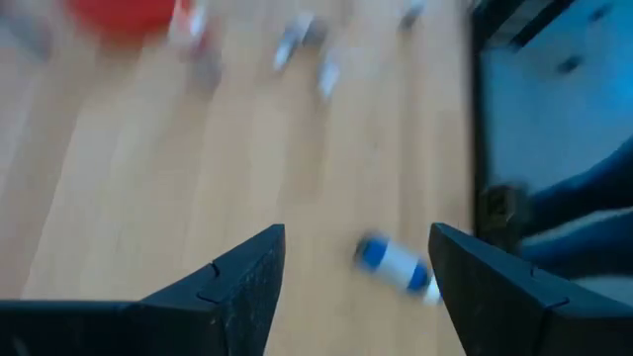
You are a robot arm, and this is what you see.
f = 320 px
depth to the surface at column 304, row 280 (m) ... 0.346
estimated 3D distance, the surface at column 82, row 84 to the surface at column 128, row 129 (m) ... 0.077
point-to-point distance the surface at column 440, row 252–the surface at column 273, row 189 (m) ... 0.285
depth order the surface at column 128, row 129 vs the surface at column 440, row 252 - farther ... surface at column 128, row 129
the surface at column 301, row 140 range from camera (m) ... 0.385
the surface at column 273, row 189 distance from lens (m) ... 0.366
